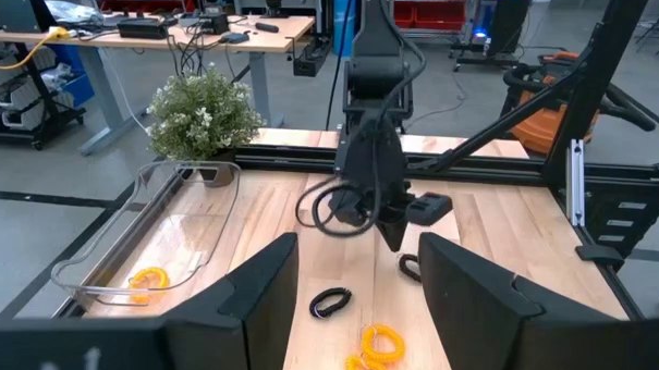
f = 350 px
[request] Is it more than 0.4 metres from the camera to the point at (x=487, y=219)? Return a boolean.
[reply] True
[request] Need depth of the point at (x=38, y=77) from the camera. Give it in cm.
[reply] 244.0
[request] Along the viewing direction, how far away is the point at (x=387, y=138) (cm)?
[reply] 37.6
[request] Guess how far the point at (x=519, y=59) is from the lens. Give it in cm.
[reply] 348.1
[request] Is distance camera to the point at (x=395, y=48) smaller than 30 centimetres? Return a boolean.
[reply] False
